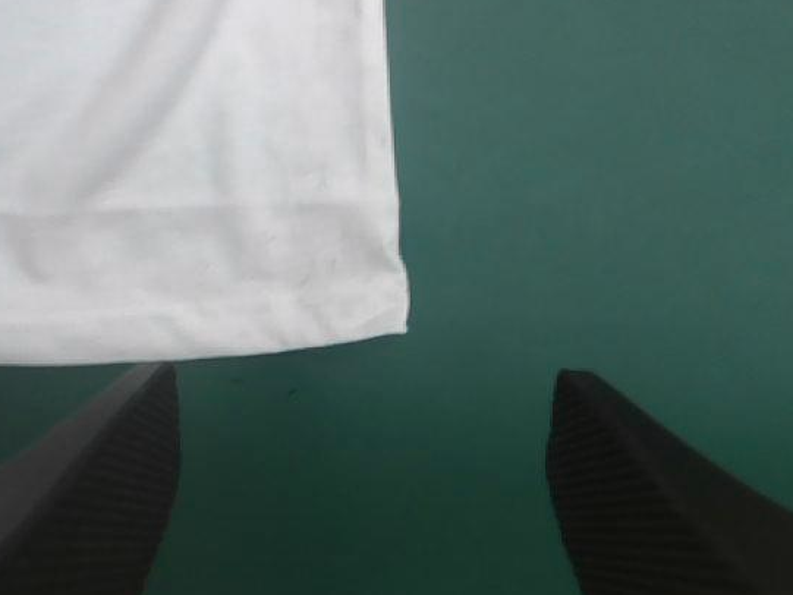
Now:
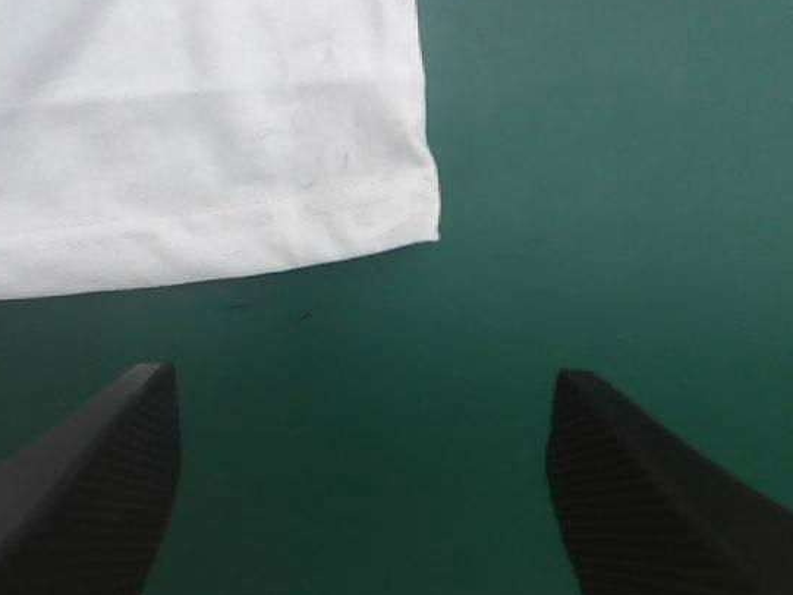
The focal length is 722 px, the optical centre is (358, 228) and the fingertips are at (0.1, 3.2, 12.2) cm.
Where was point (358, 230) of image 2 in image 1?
[340, 321]
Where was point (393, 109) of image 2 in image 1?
[373, 226]
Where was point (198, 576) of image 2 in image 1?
out of view
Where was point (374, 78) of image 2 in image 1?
[358, 202]
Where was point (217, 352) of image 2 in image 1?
[217, 418]
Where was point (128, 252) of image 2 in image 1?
[150, 330]
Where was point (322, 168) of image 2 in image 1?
[313, 270]
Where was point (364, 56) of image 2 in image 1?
[350, 184]
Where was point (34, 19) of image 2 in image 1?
[91, 145]
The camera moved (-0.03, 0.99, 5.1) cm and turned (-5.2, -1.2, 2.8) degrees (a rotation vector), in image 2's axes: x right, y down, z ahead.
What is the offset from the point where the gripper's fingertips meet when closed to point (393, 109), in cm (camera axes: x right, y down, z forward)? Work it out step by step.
In image 1: (373, 226)
Lens distortion: small
Corrected for the turn = (373, 226) rotated by (5.2, 1.2, -2.8) degrees = (387, 159)
Shift in y = 159 - 109 = 50 px
Pixels from centre = 159 - 228 = -69 px
Depth = (focal length * move down - pixels from centre * move ahead) / shift = (722 * 0.99 - (-69) * 5.1) / 50 = (714.78 - (-351.9)) / 50 = 1066.68 / 50 = 21.3 cm
Right of the camera = (x - centre x) * depth / focal length = (393 - 358) * 21.3 / 722 = 1.0 cm
Down from the camera = (y - centre y) * depth / focal length = (109 - 228) * 21.3 / 722 = -3.5 cm
From the fingertips = (right, down, depth) - fingertips = (1.0, -3.5, 21.3) - (0.1, 3.2, 12.2) = (0.9, -6.7, 9.1) cm
If I closed now, would that point be between the fingertips? no
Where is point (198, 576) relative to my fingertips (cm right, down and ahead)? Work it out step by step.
In image 1: out of view, so can't triangulate
Estimated depth ≈ 24.1 cm
Right of the camera = (x - centre x) * depth / focal length = (198 - 358) * 24.1 / 722 = -5.3 cm
Down from the camera = (y - centre y) * depth / focal length = (576 - 228) * 24.1 / 722 = 11.6 cm
From the fingertips = (right, down, depth) - fingertips = (-5.3, 11.6, 24.1) - (0.1, 3.2, 12.2) = (-5.4, 8.4, 11.9) cm
If I closed now, would that point be between the fingertips? no
